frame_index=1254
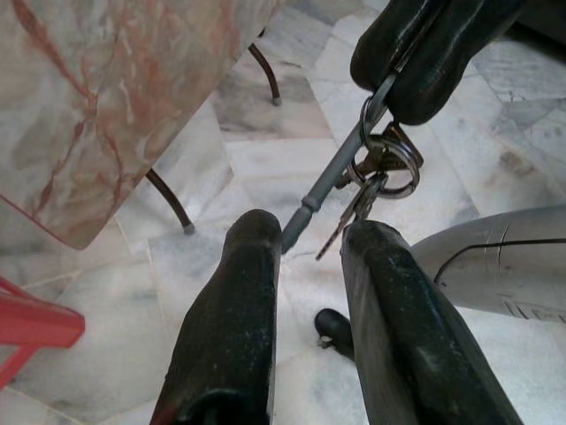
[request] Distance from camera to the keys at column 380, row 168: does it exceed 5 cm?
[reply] Yes.
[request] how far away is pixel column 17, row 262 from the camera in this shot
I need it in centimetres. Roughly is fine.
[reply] Roughly 80 cm.
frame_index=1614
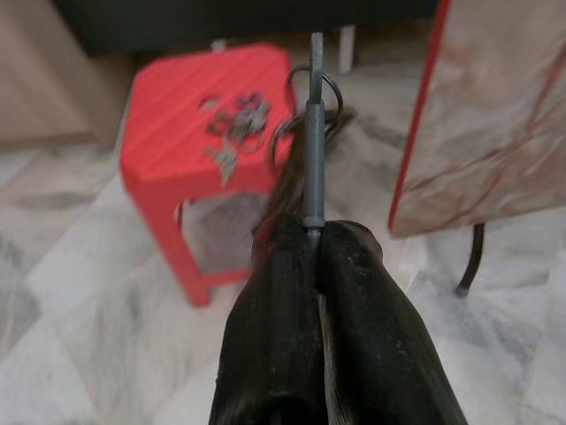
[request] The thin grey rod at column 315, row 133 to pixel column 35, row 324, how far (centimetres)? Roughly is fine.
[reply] Roughly 101 cm.
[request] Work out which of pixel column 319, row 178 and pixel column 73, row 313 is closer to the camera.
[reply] Pixel column 319, row 178.
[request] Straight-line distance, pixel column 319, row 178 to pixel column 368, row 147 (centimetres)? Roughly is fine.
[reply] Roughly 97 cm.
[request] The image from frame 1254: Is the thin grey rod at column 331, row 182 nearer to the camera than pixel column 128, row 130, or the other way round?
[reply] The thin grey rod at column 331, row 182.
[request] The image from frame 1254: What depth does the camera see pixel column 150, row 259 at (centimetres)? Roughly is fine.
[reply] Roughly 83 cm.
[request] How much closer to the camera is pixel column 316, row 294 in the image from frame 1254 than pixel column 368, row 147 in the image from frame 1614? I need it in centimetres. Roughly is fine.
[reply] 19 cm.
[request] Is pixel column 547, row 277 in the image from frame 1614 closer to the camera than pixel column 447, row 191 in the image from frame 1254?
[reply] Yes.
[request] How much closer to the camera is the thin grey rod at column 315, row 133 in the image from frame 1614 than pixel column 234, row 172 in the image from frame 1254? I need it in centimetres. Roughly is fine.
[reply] 84 cm.
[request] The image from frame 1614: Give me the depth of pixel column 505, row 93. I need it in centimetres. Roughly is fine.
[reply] Roughly 39 cm.
